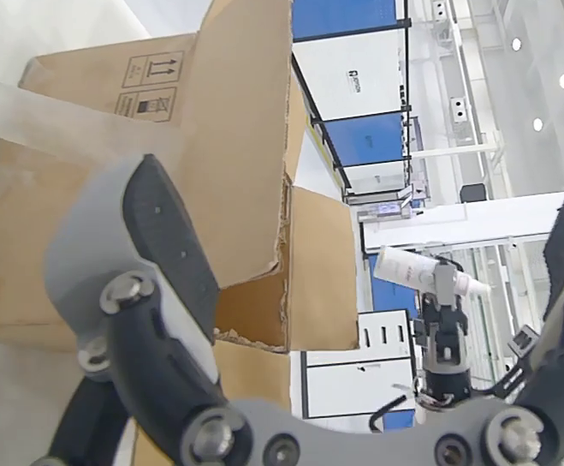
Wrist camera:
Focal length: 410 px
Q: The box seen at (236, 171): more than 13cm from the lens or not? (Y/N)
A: Y
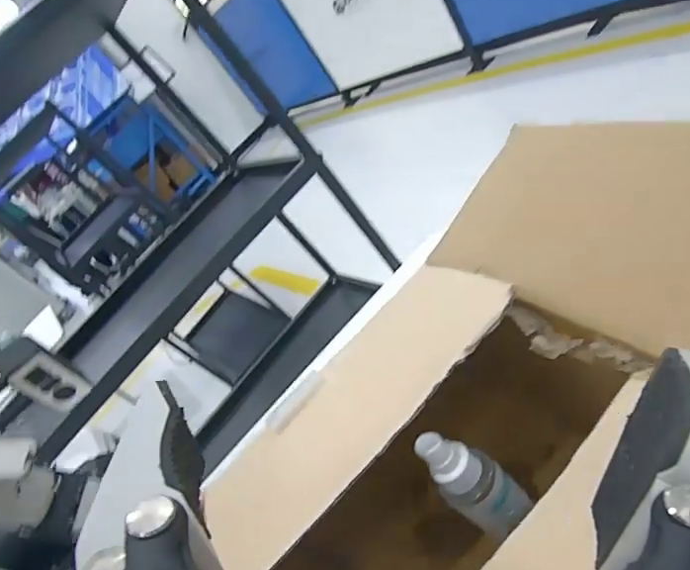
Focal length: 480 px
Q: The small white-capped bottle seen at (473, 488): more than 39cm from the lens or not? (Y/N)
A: N
